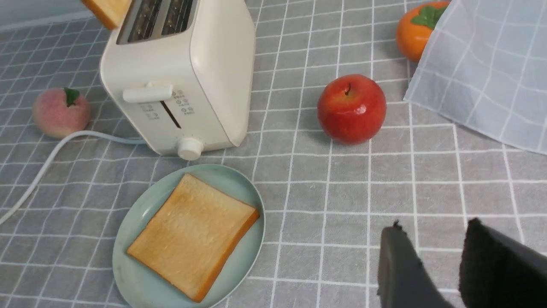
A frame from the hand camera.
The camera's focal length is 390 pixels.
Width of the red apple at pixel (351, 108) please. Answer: Approx. 3.1 inches.
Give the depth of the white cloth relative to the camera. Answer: Approx. 18.4 inches.
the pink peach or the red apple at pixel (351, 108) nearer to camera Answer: The red apple.
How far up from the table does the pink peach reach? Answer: Approx. 2.9 inches.
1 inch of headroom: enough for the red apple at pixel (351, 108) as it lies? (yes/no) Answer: No.
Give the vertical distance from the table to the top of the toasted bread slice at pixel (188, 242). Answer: Approx. 0.9 inches.
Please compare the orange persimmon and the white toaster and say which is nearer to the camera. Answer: The white toaster.
